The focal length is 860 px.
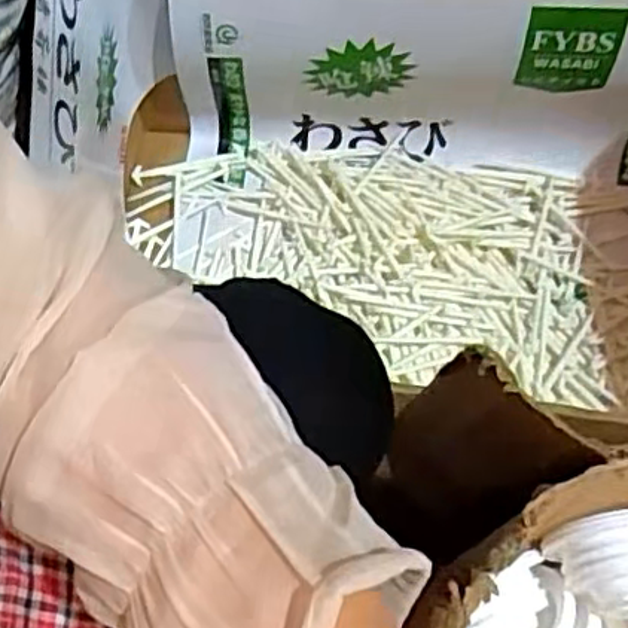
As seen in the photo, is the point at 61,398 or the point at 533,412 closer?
the point at 61,398

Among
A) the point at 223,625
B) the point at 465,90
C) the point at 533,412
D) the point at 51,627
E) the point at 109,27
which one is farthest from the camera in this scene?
the point at 465,90

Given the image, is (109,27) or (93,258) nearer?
(93,258)

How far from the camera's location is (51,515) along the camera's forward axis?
0.938 ft

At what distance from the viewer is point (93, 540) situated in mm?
281

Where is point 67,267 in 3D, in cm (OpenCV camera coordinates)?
(-8.8, -1.7, 29.8)

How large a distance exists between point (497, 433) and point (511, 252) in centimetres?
49.1

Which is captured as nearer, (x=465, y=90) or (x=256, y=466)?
(x=256, y=466)

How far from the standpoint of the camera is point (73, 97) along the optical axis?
0.695m

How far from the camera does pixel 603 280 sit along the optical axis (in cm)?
92.3

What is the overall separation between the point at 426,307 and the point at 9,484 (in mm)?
626

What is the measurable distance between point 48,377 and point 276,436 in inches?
3.37

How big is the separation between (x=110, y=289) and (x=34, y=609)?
0.506ft

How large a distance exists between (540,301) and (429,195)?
0.162m

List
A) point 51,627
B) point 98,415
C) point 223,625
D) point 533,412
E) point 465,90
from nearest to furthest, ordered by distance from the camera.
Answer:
point 223,625 < point 98,415 < point 51,627 < point 533,412 < point 465,90

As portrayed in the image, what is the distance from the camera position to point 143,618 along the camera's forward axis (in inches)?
11.02

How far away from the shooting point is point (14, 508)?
0.954ft

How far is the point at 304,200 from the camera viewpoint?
0.930 metres

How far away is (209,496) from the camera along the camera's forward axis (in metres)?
0.278

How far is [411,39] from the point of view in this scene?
2.719 feet

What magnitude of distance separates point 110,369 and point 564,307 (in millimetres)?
688

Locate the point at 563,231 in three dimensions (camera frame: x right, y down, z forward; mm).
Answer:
(266, -92, 949)

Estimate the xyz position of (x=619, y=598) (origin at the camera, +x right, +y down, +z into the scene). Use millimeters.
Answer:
(151, 140, 467)
